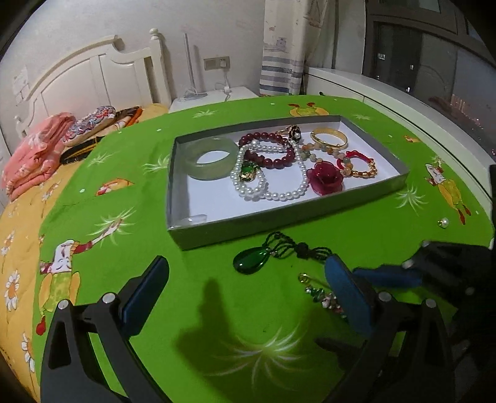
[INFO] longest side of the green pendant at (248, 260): 1.3 inches.
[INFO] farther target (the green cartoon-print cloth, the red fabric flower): The red fabric flower.
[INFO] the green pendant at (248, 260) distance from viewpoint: 6.1 inches.
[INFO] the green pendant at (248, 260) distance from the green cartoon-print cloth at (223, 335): 2.6 inches.
